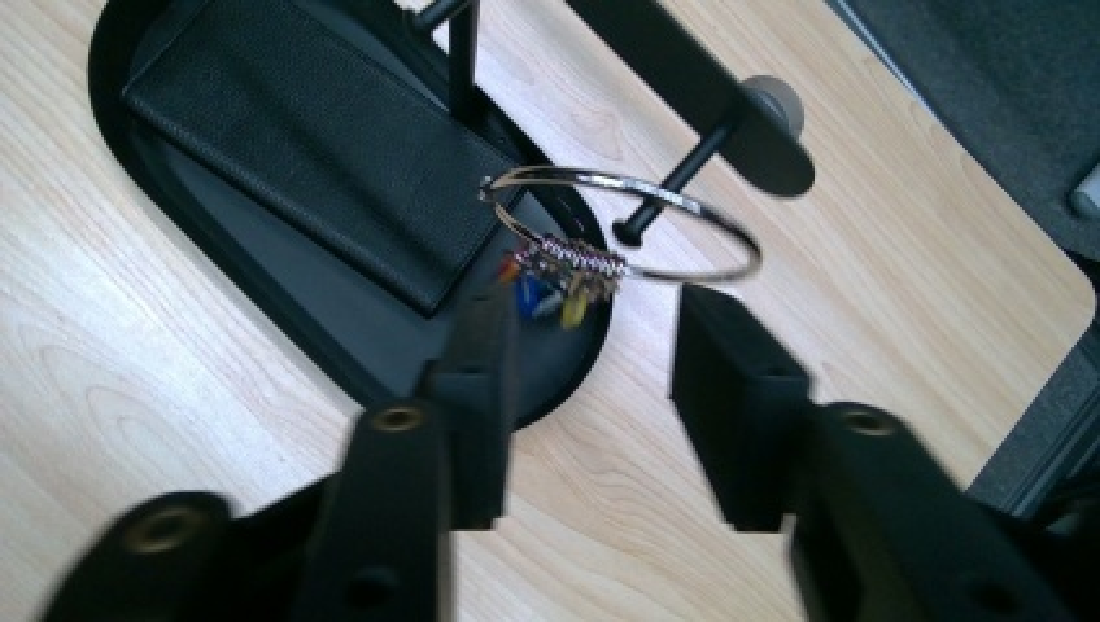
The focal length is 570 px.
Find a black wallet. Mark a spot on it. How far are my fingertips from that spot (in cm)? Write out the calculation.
Where the fingertips would meet: at (593, 343), depth ≈ 11.2 cm
Black wallet: at (281, 107), depth ≈ 30.2 cm
Ahead = object depth − fingertip depth = 30.2 − 11.2 = 19.0 cm
Right of the fingertips ≈ -15.3 cm
Down from the fingertips ≈ -11.6 cm
Straight-line distance = √(ahead² + right² + down²) = √(19.0² + (-15.3)² + (-11.6)²) = 27.0 cm
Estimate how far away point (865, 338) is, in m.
0.346
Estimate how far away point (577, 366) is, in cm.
31.0
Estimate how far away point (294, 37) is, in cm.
30.6
